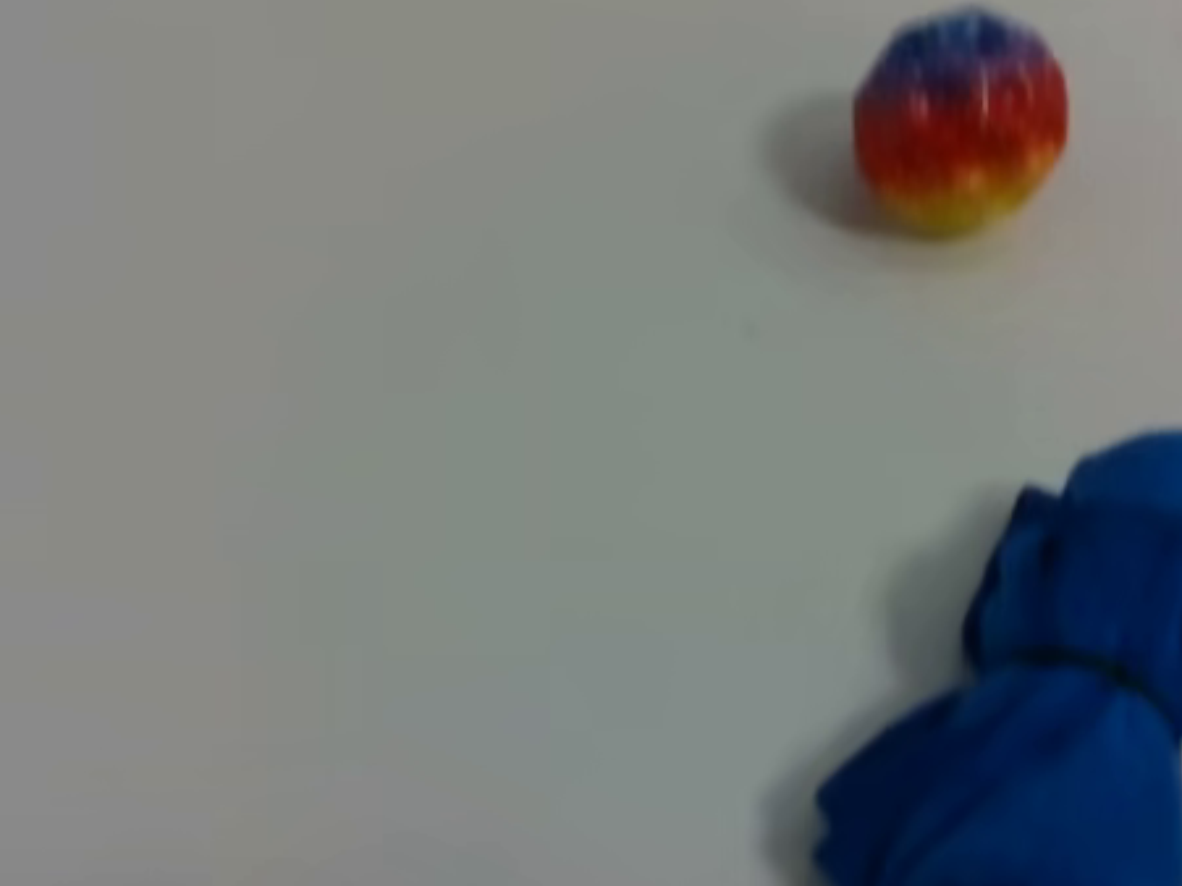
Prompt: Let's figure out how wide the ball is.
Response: 6.9 cm

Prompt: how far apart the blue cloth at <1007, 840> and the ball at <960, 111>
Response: 26.1 cm

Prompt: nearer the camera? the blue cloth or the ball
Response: The blue cloth

